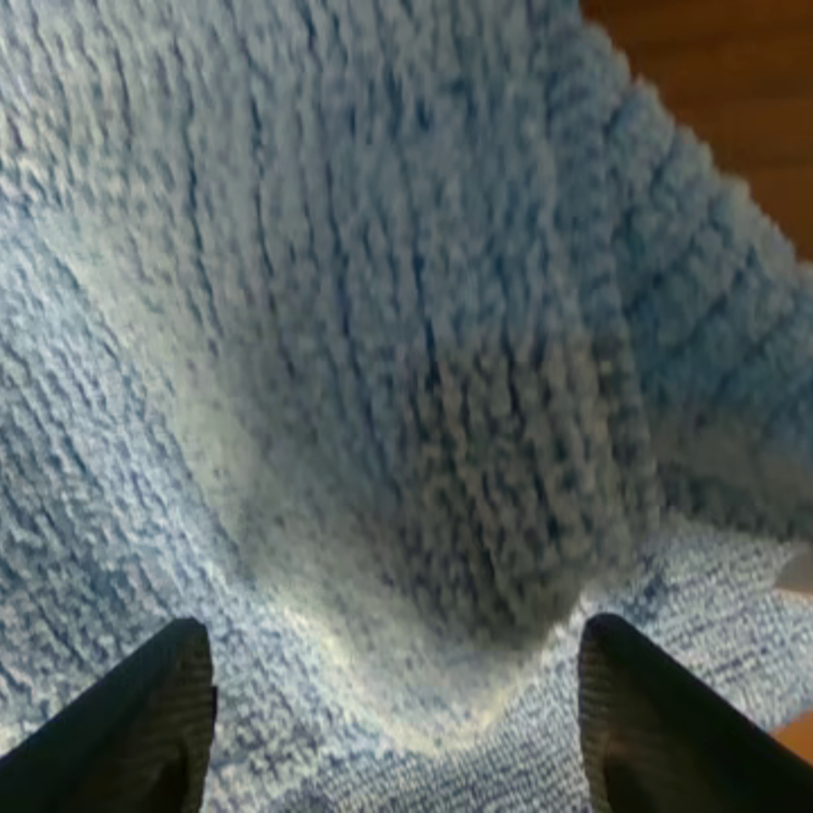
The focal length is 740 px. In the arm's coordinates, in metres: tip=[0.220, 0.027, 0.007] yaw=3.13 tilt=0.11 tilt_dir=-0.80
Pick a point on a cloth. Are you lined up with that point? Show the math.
Cloth: pixel (238, 319)
Spot straight below the gripper: (396, 580)
Offset right in the image ≈ -0.023 m
Offset up in the image ≈ 0.040 m
Image right, in the arm's axes = (cos(yaw), sin(yaw)) = (cos(3.13), sin(3.13)) = (-1.000, 0.012)
Image up, in the arm's axes = (-sin(yaw), cos(yaw)) = (-0.012, -1.000)
Move = offset right × image right + offset up × image up = -0.023 × (-1.000, 0.012) + 0.040 × (-0.012, -1.000) = (0.023, -0.040) m
Goal = tip + move = (0.220, 0.027) + (0.023, -0.040) = (0.243, -0.013) m
Distance to move = √(0.023² + (-0.040)²) = 0.046 m
Lined up (within 0.02 m)? 0.046 ≥ 0.02, so no
